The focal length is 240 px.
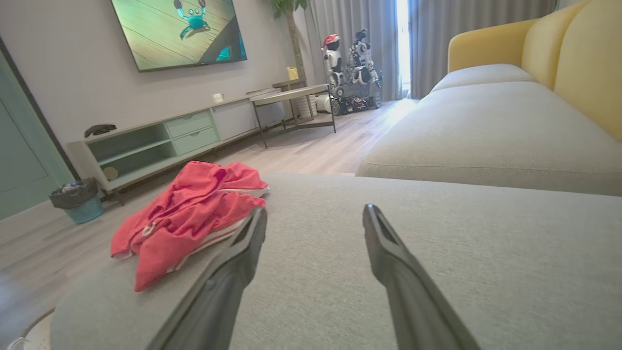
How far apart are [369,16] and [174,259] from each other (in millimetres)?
3980

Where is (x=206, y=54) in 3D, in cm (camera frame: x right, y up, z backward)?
(-103.3, 138.4, -233.4)

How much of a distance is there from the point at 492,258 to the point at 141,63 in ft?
8.304

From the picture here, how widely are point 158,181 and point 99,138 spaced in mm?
573

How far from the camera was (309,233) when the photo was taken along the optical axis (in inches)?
12.37

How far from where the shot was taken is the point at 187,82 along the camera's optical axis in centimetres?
227.8

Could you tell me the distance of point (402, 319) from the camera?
0.215ft

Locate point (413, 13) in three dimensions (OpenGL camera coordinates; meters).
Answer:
(1.301, 2.299, -2.969)

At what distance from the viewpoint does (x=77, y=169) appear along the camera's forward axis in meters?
1.696

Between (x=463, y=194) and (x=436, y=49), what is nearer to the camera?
(x=463, y=194)

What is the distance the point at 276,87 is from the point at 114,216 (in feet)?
7.386

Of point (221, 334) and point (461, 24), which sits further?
point (461, 24)

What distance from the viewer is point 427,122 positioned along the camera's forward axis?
2.462 feet

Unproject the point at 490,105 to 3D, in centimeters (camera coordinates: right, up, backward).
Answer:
(60.0, 29.8, -78.5)

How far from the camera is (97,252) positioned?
3.909ft

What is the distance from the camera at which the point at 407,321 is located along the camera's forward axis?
62 mm

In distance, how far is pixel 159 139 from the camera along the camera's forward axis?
2001mm

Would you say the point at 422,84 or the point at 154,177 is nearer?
the point at 154,177

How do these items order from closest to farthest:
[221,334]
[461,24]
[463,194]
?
1. [221,334]
2. [463,194]
3. [461,24]

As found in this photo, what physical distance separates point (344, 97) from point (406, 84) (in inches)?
37.02

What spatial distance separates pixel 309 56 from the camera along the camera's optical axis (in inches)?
144.12

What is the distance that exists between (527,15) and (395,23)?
4.749 ft

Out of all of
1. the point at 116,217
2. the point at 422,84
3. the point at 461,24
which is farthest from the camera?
the point at 422,84
